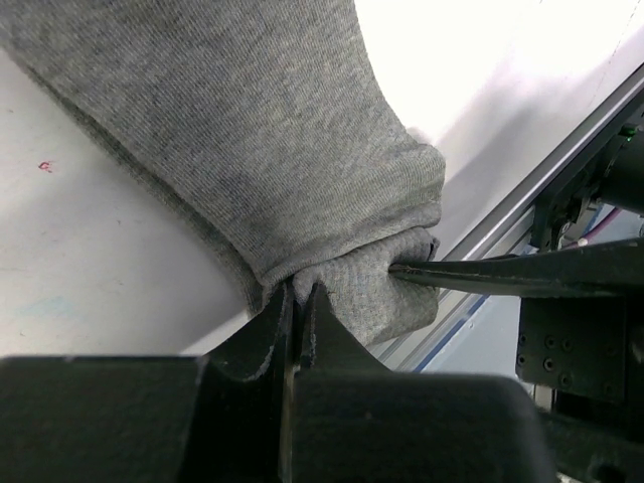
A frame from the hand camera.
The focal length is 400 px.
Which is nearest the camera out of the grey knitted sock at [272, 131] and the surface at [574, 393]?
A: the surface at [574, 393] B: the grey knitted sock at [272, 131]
B

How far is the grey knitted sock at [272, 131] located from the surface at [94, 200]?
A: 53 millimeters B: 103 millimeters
A

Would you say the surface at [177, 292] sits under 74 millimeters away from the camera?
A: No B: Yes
A

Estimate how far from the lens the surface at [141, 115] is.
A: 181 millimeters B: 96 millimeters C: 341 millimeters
B

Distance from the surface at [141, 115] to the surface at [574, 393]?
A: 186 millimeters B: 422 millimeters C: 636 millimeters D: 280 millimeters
A

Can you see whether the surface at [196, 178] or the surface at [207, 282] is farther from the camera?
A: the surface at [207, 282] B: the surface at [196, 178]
A

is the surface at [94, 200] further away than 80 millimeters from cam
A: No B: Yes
B

